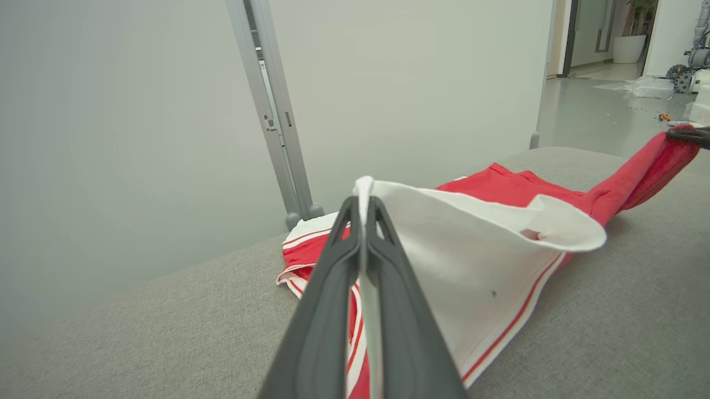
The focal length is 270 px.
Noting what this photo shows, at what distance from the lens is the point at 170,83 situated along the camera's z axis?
527 millimetres

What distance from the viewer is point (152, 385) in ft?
0.724

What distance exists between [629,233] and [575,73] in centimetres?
421.9

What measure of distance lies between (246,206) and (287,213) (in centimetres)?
10.9

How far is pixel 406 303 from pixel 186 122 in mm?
644

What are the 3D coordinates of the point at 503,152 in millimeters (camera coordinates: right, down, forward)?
(562, -146, 1014)

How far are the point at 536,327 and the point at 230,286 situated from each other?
31.9 cm

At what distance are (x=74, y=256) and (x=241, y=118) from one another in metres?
0.467

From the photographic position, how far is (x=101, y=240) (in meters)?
0.565

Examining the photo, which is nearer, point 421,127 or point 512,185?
point 512,185

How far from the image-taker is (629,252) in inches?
10.94

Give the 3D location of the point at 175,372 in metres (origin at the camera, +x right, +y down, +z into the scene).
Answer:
(-0.158, 0.160, 0.230)

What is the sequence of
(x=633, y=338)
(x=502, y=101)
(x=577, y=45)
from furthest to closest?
(x=577, y=45) → (x=502, y=101) → (x=633, y=338)

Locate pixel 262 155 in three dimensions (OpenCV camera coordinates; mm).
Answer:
(-222, -86, 655)

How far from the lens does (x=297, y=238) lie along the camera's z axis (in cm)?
38.3

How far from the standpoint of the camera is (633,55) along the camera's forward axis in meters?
3.155

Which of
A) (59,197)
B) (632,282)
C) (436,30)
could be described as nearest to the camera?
(632,282)

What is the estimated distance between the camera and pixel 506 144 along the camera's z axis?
1008 mm

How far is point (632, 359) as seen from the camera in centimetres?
18.9

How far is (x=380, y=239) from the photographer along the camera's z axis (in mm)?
80

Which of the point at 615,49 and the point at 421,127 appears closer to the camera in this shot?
the point at 421,127

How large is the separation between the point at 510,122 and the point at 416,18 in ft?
1.739

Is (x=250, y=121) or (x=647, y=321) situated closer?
(x=647, y=321)
